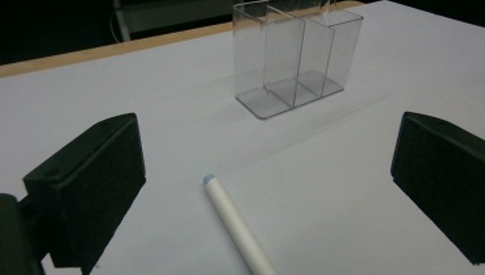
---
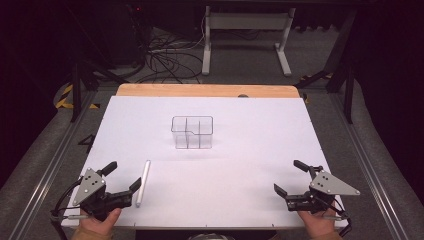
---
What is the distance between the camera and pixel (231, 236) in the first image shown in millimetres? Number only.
198

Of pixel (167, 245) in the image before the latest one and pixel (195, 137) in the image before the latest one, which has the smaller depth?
pixel (167, 245) in the image before the latest one

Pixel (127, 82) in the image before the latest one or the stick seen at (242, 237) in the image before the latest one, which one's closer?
stick seen at (242, 237) in the image before the latest one

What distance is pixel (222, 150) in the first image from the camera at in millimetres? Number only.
271

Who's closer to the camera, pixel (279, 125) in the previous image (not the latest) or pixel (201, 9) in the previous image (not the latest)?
pixel (279, 125) in the previous image (not the latest)

